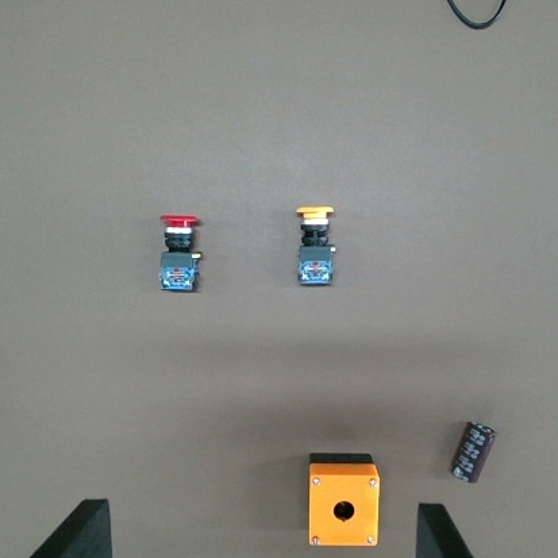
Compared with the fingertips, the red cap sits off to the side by five inches to the left.
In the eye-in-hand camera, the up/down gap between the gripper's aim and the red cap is five inches up.
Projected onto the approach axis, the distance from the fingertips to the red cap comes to fifteen inches.
